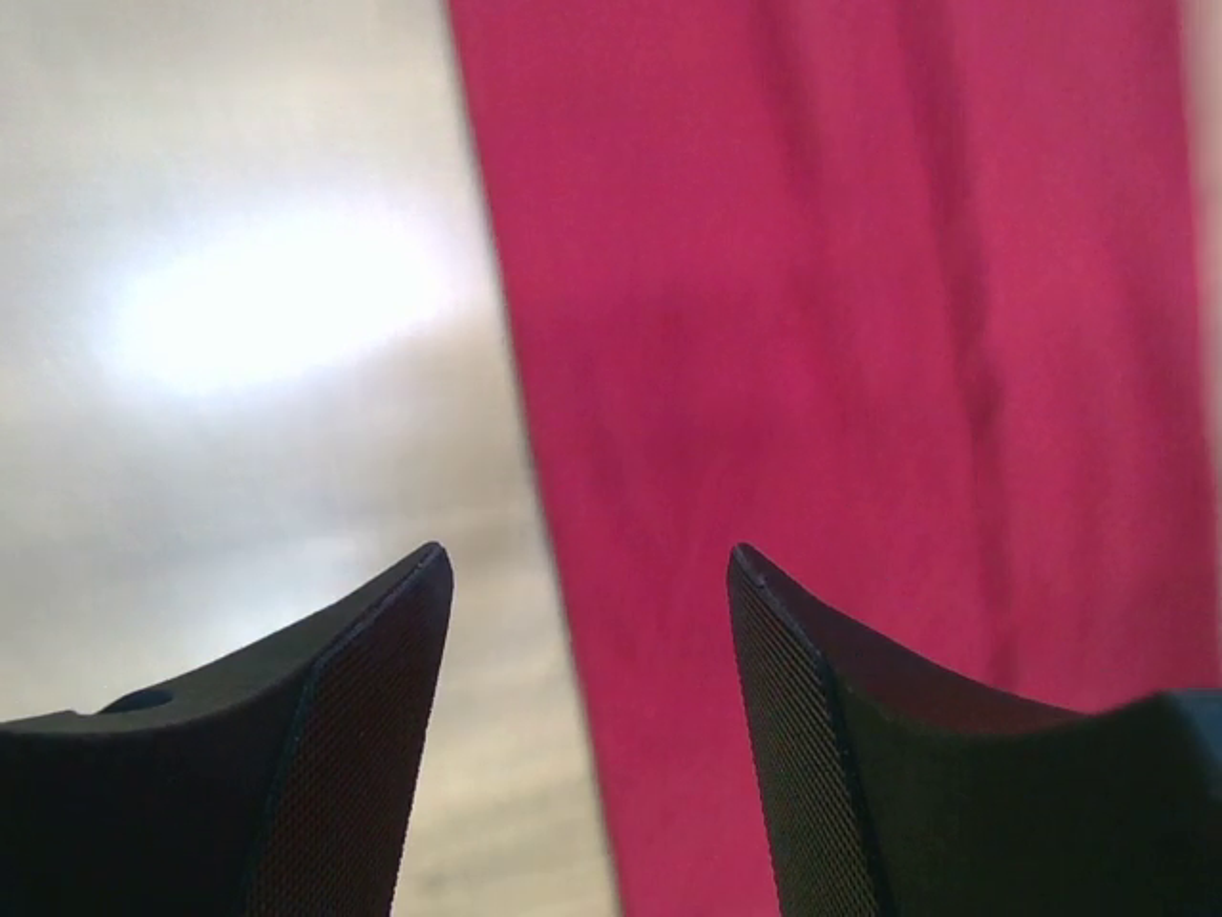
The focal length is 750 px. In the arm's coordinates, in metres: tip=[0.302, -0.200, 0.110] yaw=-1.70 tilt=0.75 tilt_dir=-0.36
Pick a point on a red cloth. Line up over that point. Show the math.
Red cloth: at (841, 344)
Spot straight below the gripper: (536, 483)
Gap right in the picture ~ 0.104 m
Gap up in the picture ~ 0.044 m
Picture right, in the arm's axes = (cos(yaw), sin(yaw)) = (cos(-1.70), sin(-1.70)) = (-0.129, -0.992)
Picture up, in the arm's axes = (-sin(yaw), cos(yaw)) = (0.992, -0.129)
Move = gap right * picture right + gap up * picture up = 0.104 * (-0.129, -0.992) + 0.044 * (0.992, -0.129) = (0.030, -0.109) m
New position = tip + move = (0.302, -0.200) + (0.030, -0.109) = (0.332, -0.309) m
Distance to move = sqrt(0.030**2 + (-0.109)**2) = 0.113 m
Already lined up (within 0.02 m)? 0.113 >= 0.02, so no
